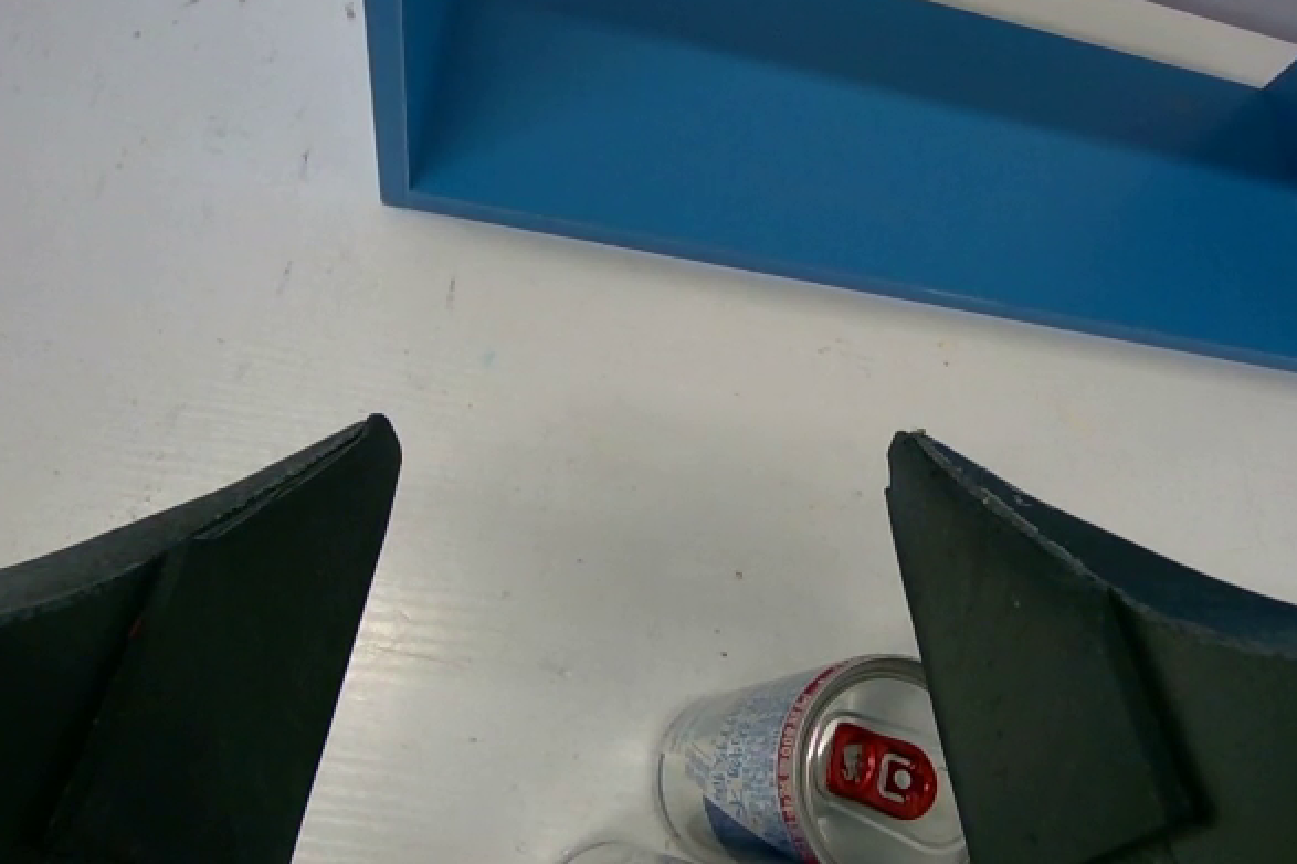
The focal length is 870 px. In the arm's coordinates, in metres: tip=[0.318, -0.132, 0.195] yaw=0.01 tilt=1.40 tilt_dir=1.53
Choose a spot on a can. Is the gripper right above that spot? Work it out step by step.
Can: pixel (816, 767)
Where the gripper would land: (515, 638)
Offset right in the image ≈ 0.053 m
Offset up in the image ≈ -0.047 m
Image right, in the arm's axes = (cos(yaw), sin(yaw)) = (cos(0.01), sin(0.01)) = (1.000, 0.010)
Image up, in the arm's axes = (-sin(yaw), cos(yaw)) = (-0.010, 1.000)
Move = offset right × image right + offset up × image up = 0.053 × (1.000, 0.010) + (-0.047) × (-0.010, 1.000) = (0.053, -0.046) m
New position = tip + move = (0.318, -0.132) + (0.053, -0.046) = (0.371, -0.178) m
Distance to move = √(0.053² + (-0.046)²) = 0.070 m
Lined up (within 0.02 m)? 0.070 ≥ 0.02, so no
